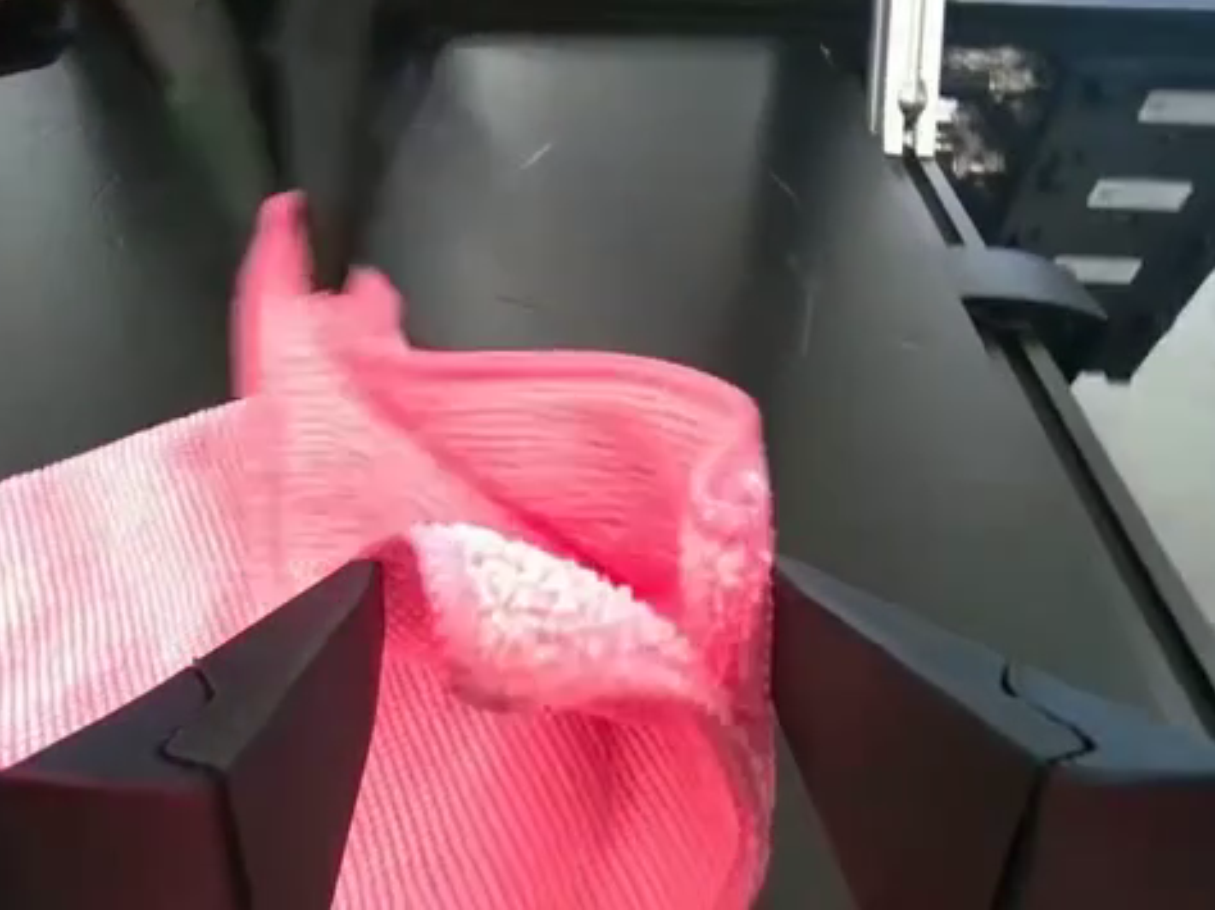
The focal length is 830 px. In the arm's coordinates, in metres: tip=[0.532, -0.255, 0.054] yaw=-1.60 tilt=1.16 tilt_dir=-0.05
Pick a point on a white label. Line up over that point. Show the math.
White label: pixel (1177, 106)
Where the gripper would land: (575, 601)
Offset right in the image ≈ 0.300 m
Offset up in the image ≈ 0.315 m
Image right, in the arm's axes = (cos(yaw), sin(yaw)) = (cos(-1.60), sin(-1.60)) = (-0.029, -1.000)
Image up, in the arm's axes = (-sin(yaw), cos(yaw)) = (1.000, -0.029)
Move = offset right × image right + offset up × image up = 0.300 × (-0.029, -1.000) + 0.315 × (1.000, -0.029) = (0.306, -0.309) m
Target = tip + move = (0.532, -0.255) + (0.306, -0.309) = (0.838, -0.564) m
Distance to move = √(0.306² + (-0.309)²) = 0.435 m
Already lined up (within 0.02 m)? 0.435 ≥ 0.02, so no
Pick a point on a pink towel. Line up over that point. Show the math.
Pink towel: pixel (539, 478)
Where the gripper would land: (575, 601)
Offset right in the image ≈ -0.004 m
Offset up in the image ≈ 0.026 m
Image right, in the arm's axes = (cos(yaw), sin(yaw)) = (cos(-1.60), sin(-1.60)) = (-0.029, -1.000)
Image up, in the arm's axes = (-sin(yaw), cos(yaw)) = (1.000, -0.029)
Move = offset right × image right + offset up × image up = -0.004 × (-0.029, -1.000) + 0.026 × (1.000, -0.029) = (0.026, 0.003) m
Target = tip + move = (0.532, -0.255) + (0.026, 0.003) = (0.558, -0.252) m
Distance to move = √(0.026² + 0.003²) = 0.026 m
Already lined up (within 0.02 m)? 0.026 ≥ 0.02, so no
